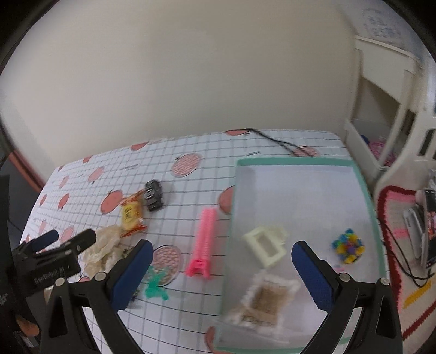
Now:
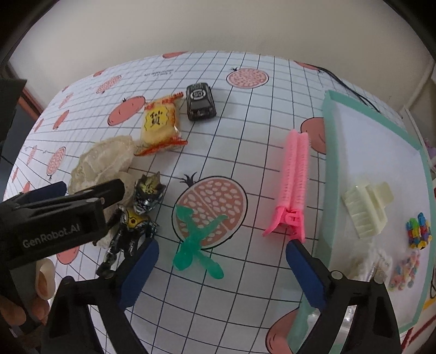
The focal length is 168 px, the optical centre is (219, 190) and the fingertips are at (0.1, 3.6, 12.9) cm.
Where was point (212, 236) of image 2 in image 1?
[164, 279]
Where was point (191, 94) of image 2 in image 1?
[145, 193]
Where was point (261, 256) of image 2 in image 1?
[191, 288]
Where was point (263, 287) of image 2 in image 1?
[196, 306]
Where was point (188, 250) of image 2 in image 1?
[152, 287]
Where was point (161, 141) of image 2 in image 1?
[132, 228]
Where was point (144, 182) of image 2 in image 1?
[125, 253]
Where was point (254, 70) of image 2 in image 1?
[191, 155]
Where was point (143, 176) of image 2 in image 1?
[125, 250]
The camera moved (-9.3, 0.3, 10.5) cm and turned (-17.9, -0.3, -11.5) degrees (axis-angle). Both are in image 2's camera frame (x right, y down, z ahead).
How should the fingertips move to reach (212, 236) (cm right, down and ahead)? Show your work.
Match in image 1: (164, 279)
Lens distortion: too large to triangulate
Estimated depth ≈ 14.1 cm
Right of the camera = (x - centre x) · depth / focal length = (212 - 219) · 14.1 / 168 = -0.6 cm
Down from the camera = (y - centre y) · depth / focal length = (236 - 190) · 14.1 / 168 = 3.9 cm
From the fingertips = (right, down, depth) - fingertips = (-0.6, 3.9, 14.1) - (0.1, 3.6, 12.9) = (-0.7, 0.3, 1.2) cm
Would closing now pinch that exact spot? maybe
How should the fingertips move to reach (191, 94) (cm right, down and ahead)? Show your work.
Match in image 1: (145, 193)
Lens distortion: too large to triangulate
Estimated depth ≈ 17.1 cm
Right of the camera ≈ -3.2 cm
Down from the camera ≈ -11.3 cm
From the fingertips = (right, down, depth) - fingertips = (-3.2, -11.3, 17.1) - (0.1, 3.6, 12.9) = (-3.3, -14.9, 4.2) cm
Would closing now pinch that exact spot? no
